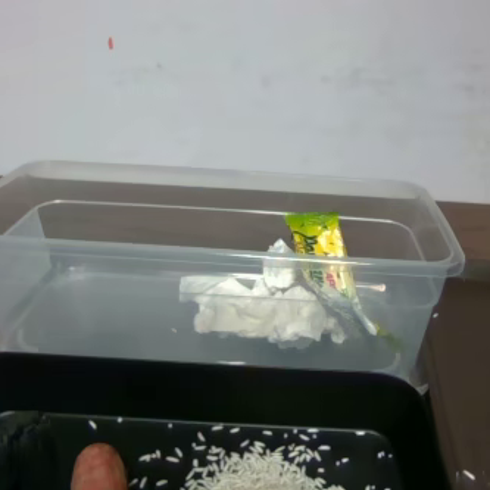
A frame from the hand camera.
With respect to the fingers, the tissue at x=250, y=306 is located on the left.
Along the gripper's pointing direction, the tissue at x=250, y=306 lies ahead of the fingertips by 7 inches.
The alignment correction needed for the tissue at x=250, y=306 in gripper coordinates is 1 inch left and 3 inches down.
